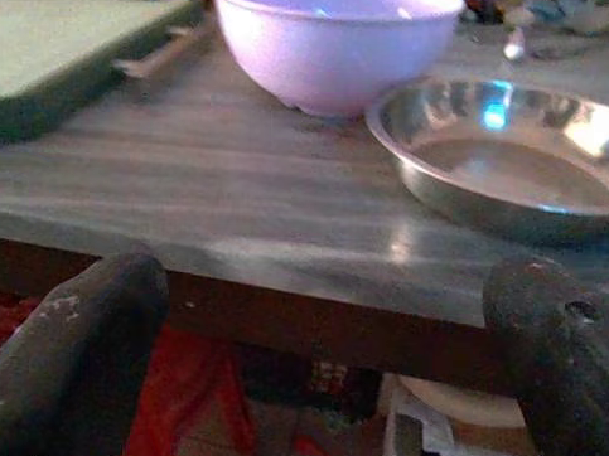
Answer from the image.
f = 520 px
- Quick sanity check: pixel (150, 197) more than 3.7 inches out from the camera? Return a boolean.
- True
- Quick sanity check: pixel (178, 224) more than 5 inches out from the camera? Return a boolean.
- True
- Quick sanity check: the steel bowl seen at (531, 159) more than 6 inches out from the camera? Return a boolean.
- True
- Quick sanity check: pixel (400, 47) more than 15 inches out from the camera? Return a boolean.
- False
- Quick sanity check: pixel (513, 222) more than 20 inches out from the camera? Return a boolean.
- False
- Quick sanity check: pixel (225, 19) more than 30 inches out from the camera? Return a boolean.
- False
